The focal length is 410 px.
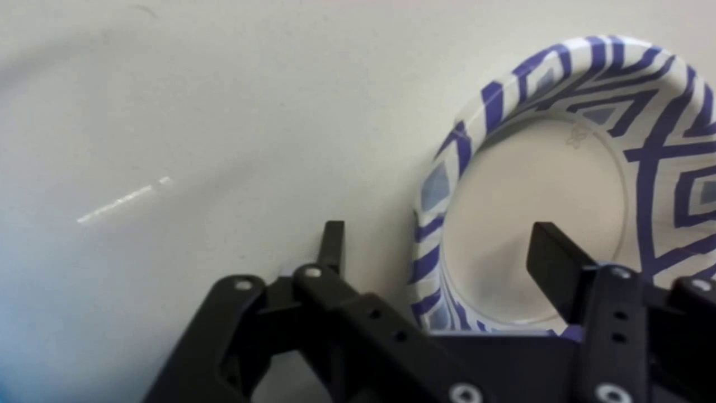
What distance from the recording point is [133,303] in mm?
155

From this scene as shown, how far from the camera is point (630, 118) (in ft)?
0.567

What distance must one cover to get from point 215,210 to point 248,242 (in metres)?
0.018

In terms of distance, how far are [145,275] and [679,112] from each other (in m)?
0.215

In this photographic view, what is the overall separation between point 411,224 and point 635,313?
95mm

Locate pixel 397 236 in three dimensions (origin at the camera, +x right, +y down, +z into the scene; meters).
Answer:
(0.016, 0.014, 0.178)

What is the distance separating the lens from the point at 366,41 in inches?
6.16

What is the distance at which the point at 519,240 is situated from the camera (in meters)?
0.192

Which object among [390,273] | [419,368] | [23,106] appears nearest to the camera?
[419,368]

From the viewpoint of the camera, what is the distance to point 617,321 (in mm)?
91

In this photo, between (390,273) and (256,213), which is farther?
(390,273)

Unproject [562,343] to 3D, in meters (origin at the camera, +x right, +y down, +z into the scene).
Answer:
(0.046, 0.032, 0.093)

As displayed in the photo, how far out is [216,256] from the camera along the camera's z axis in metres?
0.159

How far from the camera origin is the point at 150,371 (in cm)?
16.2

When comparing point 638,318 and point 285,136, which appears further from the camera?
point 285,136

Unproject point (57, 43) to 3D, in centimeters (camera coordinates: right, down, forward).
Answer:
(-9.7, -5.1, 13.1)

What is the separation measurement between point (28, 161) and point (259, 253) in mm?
82

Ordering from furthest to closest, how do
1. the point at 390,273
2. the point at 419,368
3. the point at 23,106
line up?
the point at 390,273, the point at 23,106, the point at 419,368

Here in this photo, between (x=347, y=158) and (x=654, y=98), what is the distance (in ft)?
0.396

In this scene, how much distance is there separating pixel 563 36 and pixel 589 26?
1.4cm

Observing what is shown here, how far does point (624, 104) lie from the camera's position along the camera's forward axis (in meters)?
0.166

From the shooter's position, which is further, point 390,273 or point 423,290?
point 390,273

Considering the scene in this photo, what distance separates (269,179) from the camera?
0.158 meters
